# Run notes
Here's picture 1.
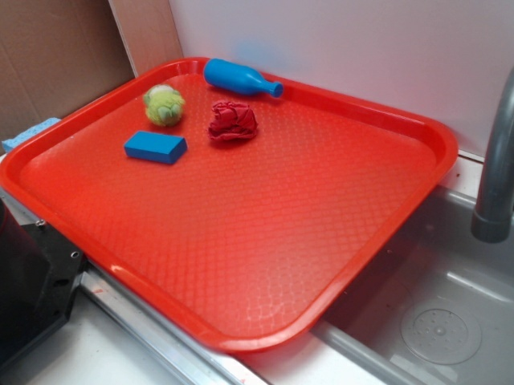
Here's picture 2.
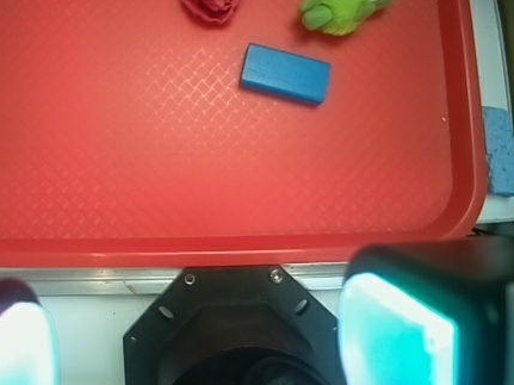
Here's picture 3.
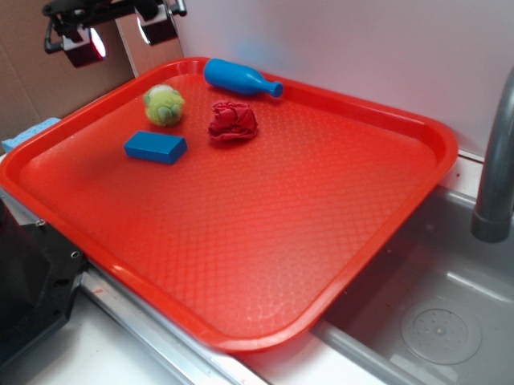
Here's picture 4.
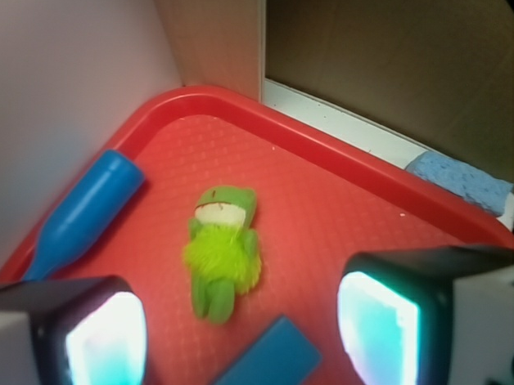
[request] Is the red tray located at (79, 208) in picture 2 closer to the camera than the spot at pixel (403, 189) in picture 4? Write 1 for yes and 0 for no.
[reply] 0
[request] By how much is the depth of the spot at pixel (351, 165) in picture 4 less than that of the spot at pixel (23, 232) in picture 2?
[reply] 9.0 cm
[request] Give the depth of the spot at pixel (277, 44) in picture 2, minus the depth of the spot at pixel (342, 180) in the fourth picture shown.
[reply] 10.8 cm
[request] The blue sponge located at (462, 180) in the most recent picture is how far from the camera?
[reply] 17.5 cm
